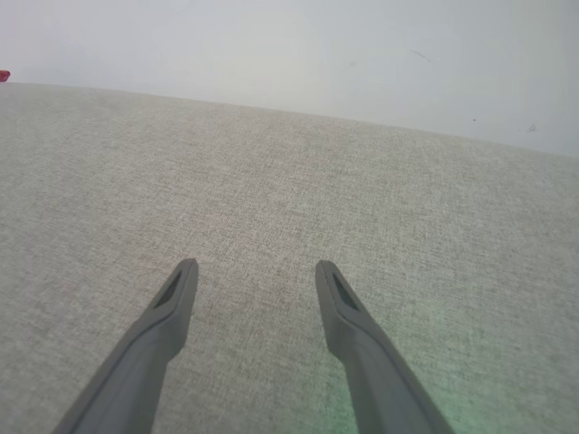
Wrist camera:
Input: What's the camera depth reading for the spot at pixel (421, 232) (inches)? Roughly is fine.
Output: 6
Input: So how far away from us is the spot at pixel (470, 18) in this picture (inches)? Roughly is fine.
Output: 13
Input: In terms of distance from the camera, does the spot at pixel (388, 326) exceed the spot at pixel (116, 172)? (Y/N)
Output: N.
